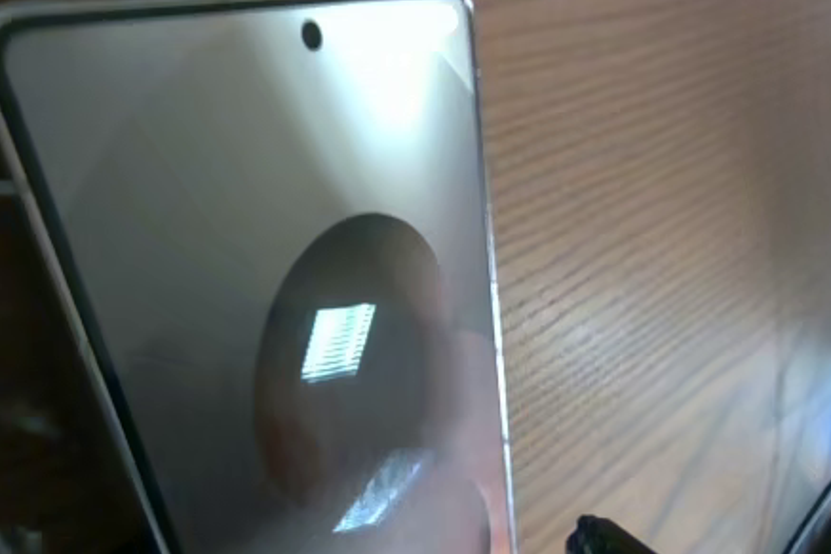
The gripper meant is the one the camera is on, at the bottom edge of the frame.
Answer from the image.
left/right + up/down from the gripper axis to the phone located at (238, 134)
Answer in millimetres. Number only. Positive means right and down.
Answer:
[-18, -60]
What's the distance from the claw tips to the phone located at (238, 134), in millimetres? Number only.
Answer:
64
